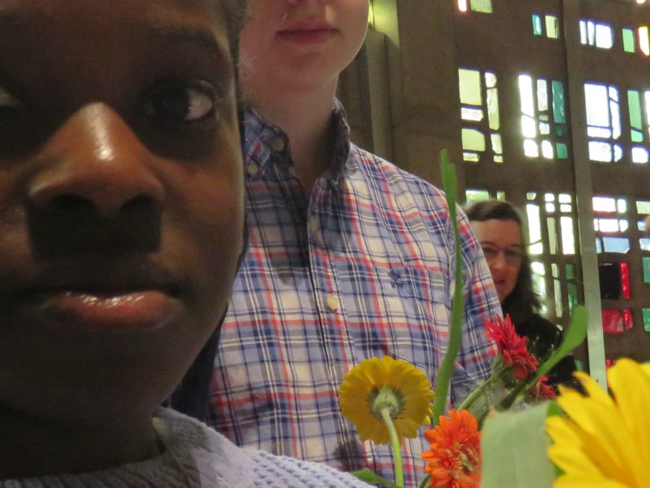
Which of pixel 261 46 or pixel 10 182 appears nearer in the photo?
pixel 10 182

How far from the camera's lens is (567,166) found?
15.9ft

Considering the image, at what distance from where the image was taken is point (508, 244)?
2824 mm

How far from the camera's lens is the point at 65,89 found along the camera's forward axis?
0.55 meters

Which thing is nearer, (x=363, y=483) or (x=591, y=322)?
(x=363, y=483)

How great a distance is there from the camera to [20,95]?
545mm

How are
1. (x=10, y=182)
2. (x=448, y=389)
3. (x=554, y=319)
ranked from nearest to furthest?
(x=10, y=182), (x=448, y=389), (x=554, y=319)

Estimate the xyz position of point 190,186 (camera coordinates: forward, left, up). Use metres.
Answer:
(0.58, 0.06, 0.03)

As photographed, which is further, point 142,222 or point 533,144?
point 533,144

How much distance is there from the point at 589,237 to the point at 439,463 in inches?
160

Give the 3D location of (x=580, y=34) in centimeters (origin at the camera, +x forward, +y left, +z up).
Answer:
(499, -103, 84)

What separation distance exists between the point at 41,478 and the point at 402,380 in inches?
21.4

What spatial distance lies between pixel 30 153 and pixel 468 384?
3.12 feet

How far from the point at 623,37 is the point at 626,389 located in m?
5.08

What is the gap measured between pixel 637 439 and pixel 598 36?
500 cm

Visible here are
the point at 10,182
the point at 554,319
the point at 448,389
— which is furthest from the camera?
the point at 554,319

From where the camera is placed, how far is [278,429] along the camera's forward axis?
1336 mm

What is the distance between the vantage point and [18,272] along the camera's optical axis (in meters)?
0.53

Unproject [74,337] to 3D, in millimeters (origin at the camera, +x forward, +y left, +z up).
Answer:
(539, 104, -40)

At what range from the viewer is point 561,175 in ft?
15.8

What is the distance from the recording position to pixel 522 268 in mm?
2918

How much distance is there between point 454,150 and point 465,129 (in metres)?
0.11

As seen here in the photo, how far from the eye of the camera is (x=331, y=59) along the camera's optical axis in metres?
1.44
